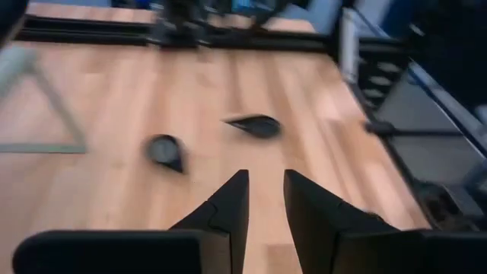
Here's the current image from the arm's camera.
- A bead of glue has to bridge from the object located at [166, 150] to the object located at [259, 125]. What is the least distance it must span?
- Roughly 84 mm.
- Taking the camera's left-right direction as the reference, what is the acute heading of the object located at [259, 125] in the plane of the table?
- Roughly 3 degrees.
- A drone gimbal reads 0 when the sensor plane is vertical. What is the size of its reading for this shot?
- Roughly 48 degrees.
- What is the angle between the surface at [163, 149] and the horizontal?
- Roughly 8 degrees.
